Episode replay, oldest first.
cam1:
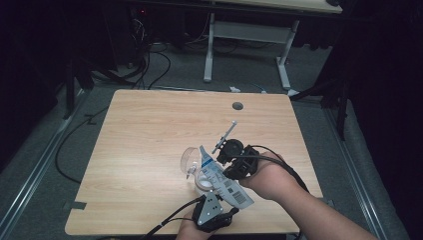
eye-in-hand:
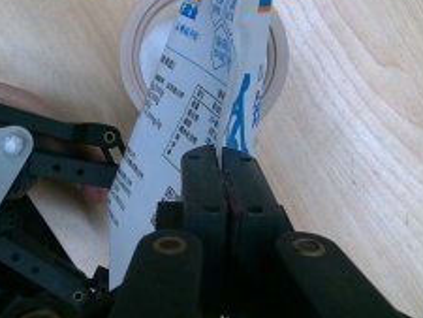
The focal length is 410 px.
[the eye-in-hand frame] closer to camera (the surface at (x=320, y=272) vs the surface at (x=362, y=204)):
surface at (x=320, y=272)
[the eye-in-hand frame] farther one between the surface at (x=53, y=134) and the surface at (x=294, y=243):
surface at (x=53, y=134)
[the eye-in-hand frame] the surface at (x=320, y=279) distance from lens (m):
0.065
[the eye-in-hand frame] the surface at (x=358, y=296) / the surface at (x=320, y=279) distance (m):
0.006
